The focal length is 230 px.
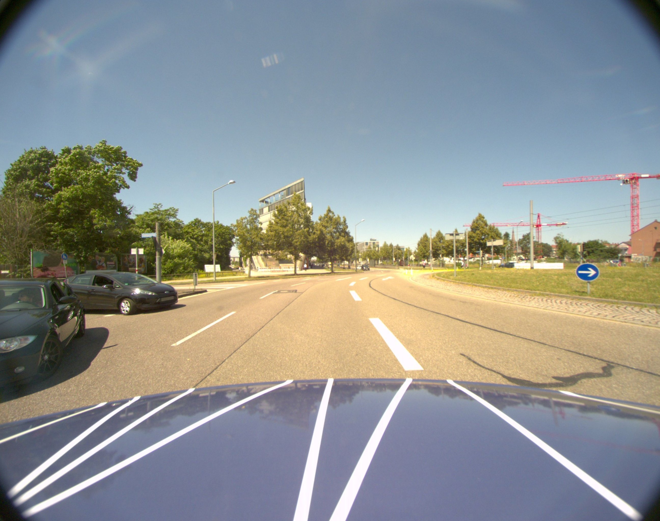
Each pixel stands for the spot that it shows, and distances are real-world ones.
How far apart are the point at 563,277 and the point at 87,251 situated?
135 feet

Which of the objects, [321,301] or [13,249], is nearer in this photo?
[321,301]

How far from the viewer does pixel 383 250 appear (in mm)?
71177

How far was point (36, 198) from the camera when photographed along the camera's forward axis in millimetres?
23418

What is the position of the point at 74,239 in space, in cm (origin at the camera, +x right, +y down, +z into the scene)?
(-2590, -240, 2341)

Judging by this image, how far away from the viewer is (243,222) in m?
28.4

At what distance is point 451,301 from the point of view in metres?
9.02

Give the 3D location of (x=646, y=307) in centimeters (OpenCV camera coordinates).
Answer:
(832, 118, 612)

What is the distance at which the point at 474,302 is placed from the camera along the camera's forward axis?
880cm

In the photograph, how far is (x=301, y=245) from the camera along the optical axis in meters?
33.8

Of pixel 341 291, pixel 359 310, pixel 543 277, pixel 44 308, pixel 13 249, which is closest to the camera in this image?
pixel 44 308

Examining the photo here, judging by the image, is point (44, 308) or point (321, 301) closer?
point (44, 308)

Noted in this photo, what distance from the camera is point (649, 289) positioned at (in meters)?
8.77

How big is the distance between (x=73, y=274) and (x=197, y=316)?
90.7 ft

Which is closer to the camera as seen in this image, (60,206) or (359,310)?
(359,310)

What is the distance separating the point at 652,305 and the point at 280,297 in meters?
12.3

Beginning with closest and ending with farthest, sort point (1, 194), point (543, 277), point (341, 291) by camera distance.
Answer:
point (341, 291) → point (543, 277) → point (1, 194)

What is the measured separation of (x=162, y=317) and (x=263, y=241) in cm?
2326

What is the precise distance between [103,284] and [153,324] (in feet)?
15.5

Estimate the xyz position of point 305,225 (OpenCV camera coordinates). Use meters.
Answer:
(-4.27, -6.19, 38.44)

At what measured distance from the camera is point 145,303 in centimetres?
766

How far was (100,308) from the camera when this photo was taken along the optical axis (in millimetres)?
7566

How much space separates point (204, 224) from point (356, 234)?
56891 mm
